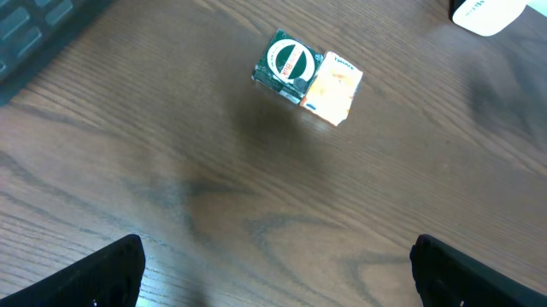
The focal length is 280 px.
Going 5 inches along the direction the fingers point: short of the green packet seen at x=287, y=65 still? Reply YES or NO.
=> YES
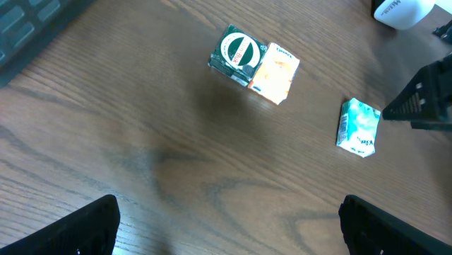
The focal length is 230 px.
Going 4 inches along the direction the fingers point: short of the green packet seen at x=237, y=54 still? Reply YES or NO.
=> YES
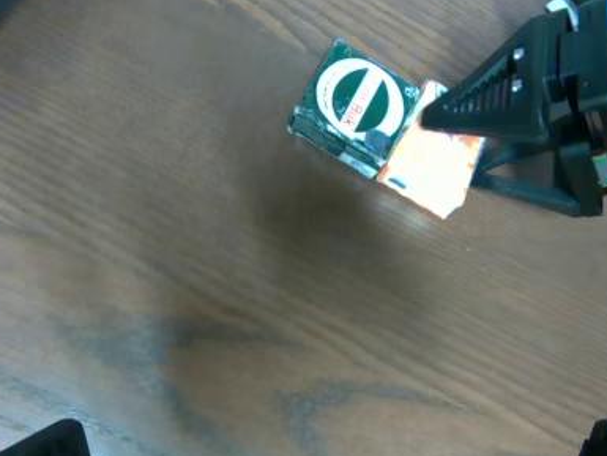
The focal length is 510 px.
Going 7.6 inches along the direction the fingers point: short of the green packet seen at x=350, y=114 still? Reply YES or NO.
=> YES
